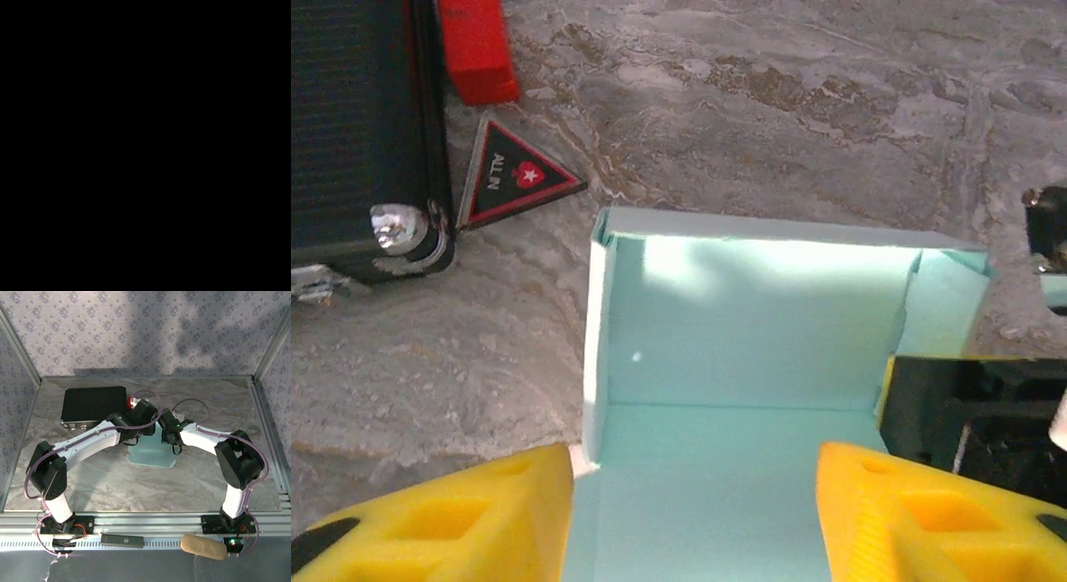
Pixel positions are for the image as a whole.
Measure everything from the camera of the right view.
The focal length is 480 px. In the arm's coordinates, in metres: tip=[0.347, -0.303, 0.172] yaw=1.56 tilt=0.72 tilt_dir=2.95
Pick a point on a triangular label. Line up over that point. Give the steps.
Triangular label: at (516, 170)
Where the gripper would land: (642, 439)
Error right in the picture ≈ -0.071 m
Error up in the picture ≈ 0.136 m
Picture right, in the arm's axes = (cos(yaw), sin(yaw)) = (cos(1.56), sin(1.56)) = (0.011, 1.000)
Picture up, in the arm's axes = (-sin(yaw), cos(yaw)) = (-1.000, 0.011)
Move = error right * picture right + error up * picture up = -0.071 * (0.011, 1.000) + 0.136 * (-1.000, 0.011) = (-0.137, -0.070) m
Goal = tip + move = (0.347, -0.303) + (-0.137, -0.070) = (0.210, -0.373) m
Length of the move = sqrt((-0.137)^2 + (-0.070)^2) = 0.154 m
Already lined up (within 0.02 m)? 0.154 >= 0.02, so no
